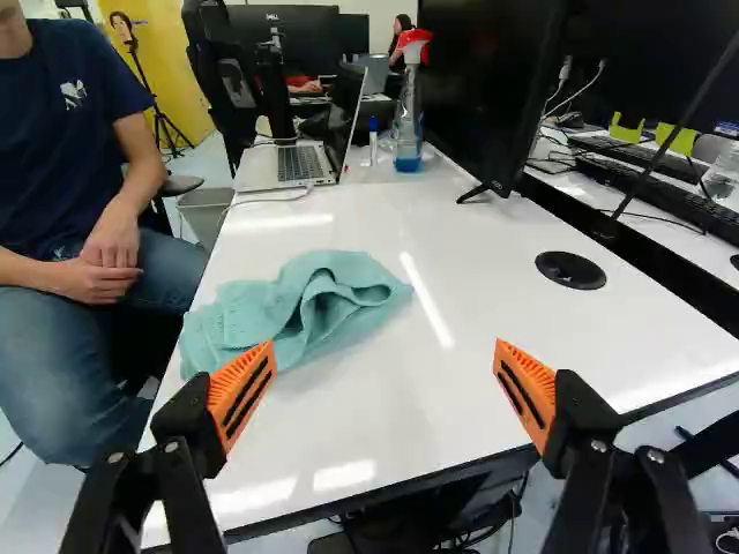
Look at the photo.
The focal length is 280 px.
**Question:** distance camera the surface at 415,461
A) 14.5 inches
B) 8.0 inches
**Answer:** B)

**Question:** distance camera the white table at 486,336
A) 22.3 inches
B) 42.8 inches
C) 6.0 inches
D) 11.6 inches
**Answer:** D)

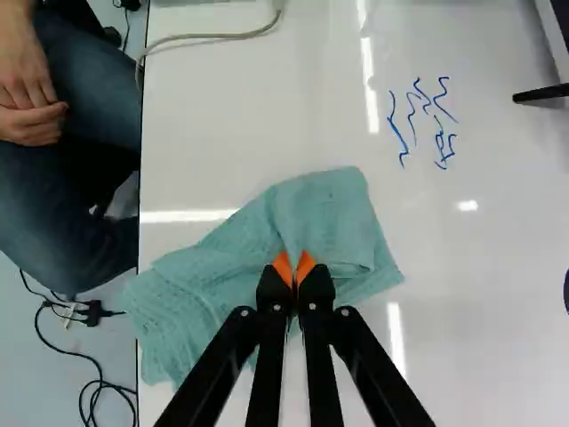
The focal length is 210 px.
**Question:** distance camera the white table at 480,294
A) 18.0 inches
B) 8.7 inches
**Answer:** B)

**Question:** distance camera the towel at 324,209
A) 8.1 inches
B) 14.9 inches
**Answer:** A)

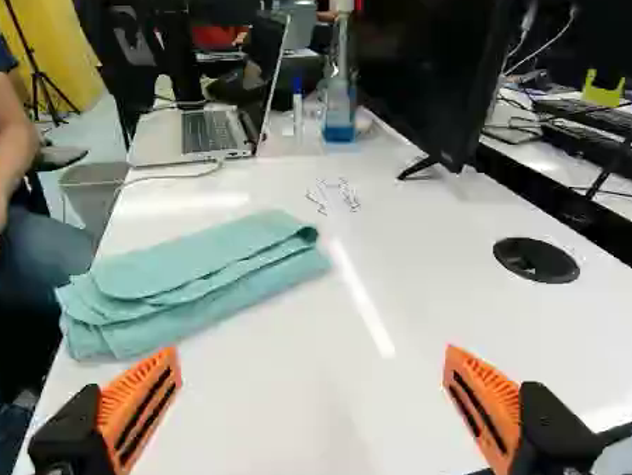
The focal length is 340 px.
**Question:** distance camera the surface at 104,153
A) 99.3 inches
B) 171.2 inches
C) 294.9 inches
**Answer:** A)

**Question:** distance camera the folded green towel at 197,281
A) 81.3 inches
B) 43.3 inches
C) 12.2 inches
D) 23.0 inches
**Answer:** C)

